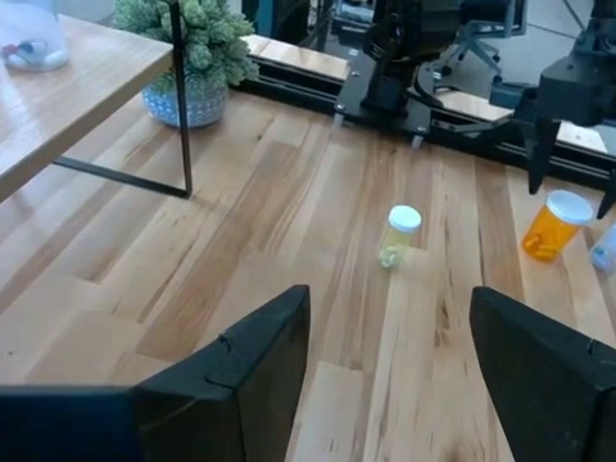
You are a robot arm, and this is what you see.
Quick one: lateral offset from the jaws to the white cap at x=570, y=207? (in centimeters) Tell me briefly.
Something like 19 cm right.
How far away along the pointing direction is the white cap at x=570, y=207 from the gripper fingertips? (in centimeters) Tell me briefly.
29 cm.
Is the tool tip left of the yellowish bottle at x=404, y=217? (Y/N)
Y
What is the depth gap between the gripper fingertips and the yellowish bottle at x=404, y=217, along the approach direction only? (in centimeters) Tell me briefly.
23 cm or so.
